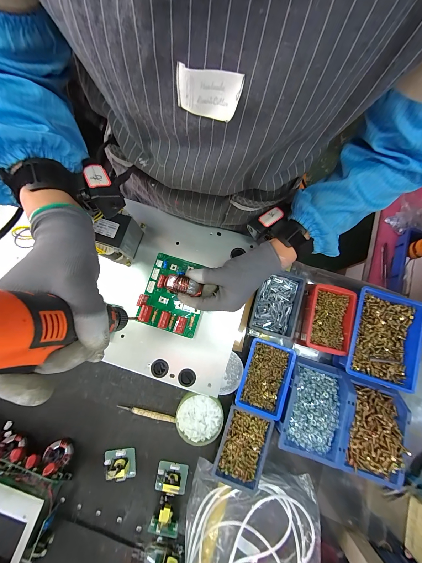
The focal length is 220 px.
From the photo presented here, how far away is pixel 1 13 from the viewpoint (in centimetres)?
18.8

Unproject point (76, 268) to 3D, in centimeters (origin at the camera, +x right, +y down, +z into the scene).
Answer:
(-10.9, -1.0, 17.7)

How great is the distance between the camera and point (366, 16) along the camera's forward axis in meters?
0.130

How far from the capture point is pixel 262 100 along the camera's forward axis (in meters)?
0.170

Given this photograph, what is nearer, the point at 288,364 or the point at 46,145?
the point at 46,145

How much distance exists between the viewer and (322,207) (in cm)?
30.2

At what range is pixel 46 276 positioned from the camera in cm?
17.3

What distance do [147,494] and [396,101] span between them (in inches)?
29.90

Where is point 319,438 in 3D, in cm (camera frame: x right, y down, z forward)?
(21.5, 31.1, 43.4)

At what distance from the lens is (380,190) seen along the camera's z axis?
275mm

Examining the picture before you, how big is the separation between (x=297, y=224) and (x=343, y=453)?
1.475 ft

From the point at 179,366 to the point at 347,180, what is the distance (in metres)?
0.372

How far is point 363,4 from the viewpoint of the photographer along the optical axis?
0.415ft

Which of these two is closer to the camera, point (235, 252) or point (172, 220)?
point (235, 252)

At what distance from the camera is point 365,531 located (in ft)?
1.534

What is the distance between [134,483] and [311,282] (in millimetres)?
614

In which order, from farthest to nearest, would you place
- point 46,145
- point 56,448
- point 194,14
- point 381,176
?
1. point 56,448
2. point 381,176
3. point 46,145
4. point 194,14

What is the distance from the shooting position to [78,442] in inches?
19.39

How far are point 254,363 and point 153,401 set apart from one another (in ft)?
0.818

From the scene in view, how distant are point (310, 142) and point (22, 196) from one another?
0.295m

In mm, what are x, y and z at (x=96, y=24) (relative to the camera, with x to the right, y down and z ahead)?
(-79, -177, 151)

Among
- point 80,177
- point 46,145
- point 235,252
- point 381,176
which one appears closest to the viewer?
point 46,145

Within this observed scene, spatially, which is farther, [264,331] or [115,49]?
[264,331]
